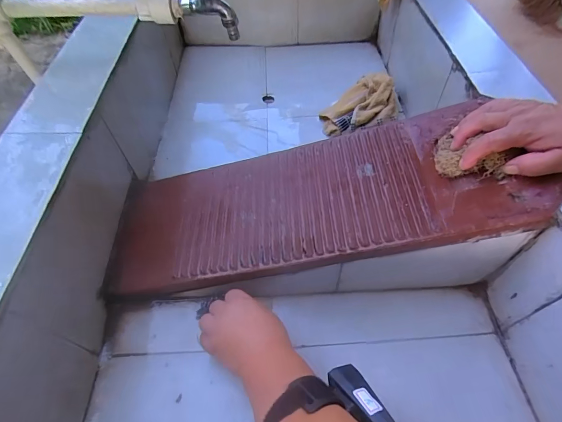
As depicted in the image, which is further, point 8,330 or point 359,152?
point 359,152

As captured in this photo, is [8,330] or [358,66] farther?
[358,66]

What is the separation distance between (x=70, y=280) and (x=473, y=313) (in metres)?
0.501

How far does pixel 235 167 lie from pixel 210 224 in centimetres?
10.3

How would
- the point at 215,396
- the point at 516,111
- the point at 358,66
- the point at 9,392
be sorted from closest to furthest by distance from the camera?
the point at 9,392
the point at 516,111
the point at 215,396
the point at 358,66

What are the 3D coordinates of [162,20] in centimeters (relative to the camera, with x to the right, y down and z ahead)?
(-15.1, -24.3, 42.3)

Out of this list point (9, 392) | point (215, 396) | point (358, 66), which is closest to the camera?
point (9, 392)

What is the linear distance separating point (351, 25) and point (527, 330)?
2.560ft

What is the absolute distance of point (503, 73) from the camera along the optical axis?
57.87 inches

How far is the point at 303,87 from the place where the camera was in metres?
0.776

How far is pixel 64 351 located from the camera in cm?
35.5

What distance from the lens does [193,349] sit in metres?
0.427

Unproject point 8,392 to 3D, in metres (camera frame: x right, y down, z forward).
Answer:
(-0.228, 0.153, 0.284)

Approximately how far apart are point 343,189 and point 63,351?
1.188 feet

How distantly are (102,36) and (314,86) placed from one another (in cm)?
44.1

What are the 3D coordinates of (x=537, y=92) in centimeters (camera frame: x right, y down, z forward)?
(121.0, -56.0, 148.4)

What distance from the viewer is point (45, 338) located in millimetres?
326

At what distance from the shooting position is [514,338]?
1.286 ft

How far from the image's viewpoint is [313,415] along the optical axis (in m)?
0.239

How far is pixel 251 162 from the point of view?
19.64 inches

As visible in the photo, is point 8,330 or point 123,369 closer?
point 8,330

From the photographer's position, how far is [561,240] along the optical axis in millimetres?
315

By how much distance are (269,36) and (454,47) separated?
964 mm
